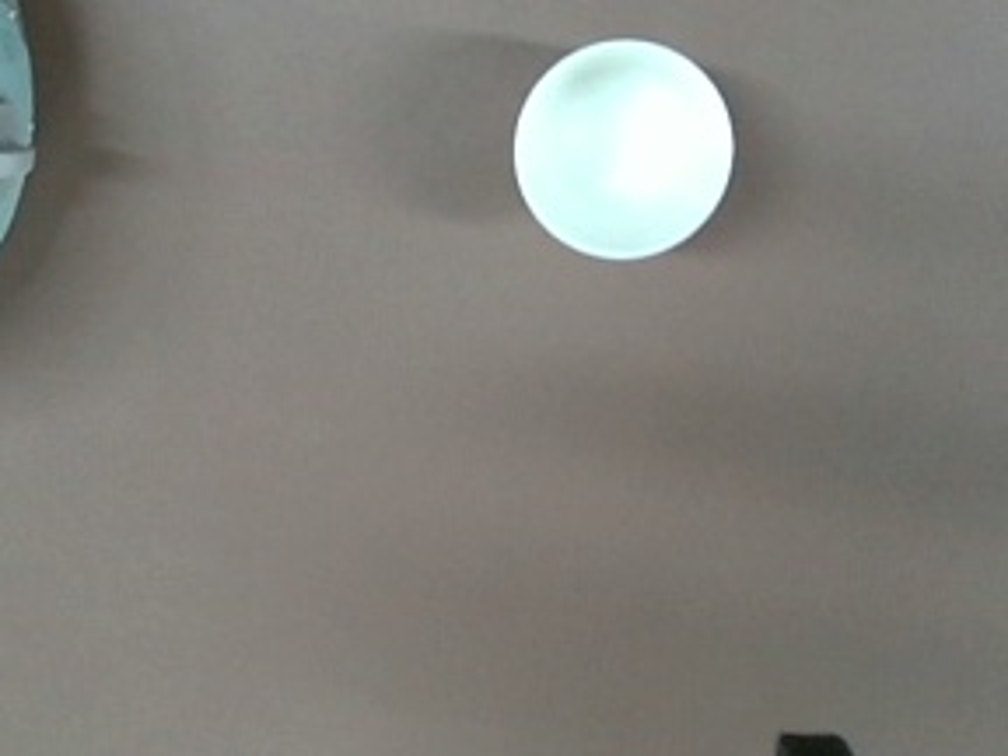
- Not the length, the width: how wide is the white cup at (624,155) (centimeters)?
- Around 7.8 cm.
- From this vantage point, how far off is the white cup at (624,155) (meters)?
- Around 0.497 m.
